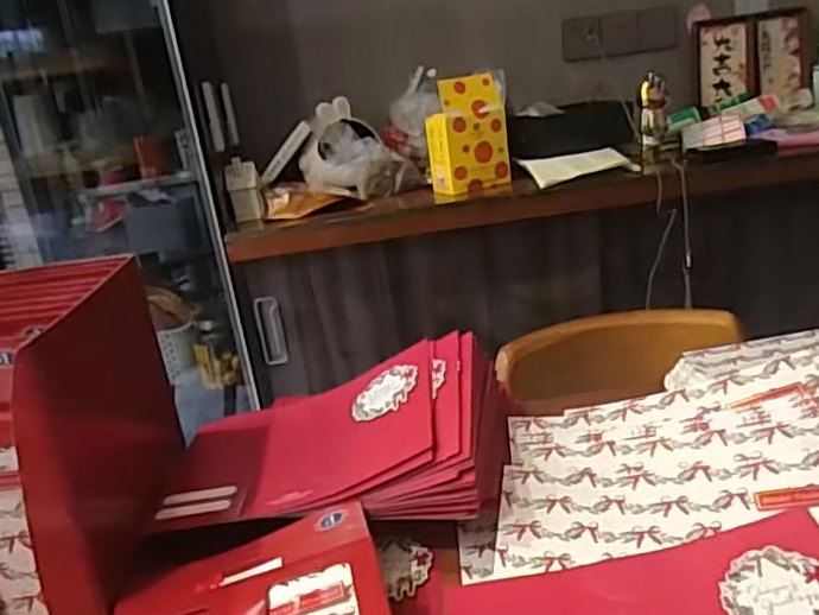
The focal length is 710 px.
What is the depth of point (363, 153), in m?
1.344
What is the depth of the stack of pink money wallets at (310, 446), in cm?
62.4
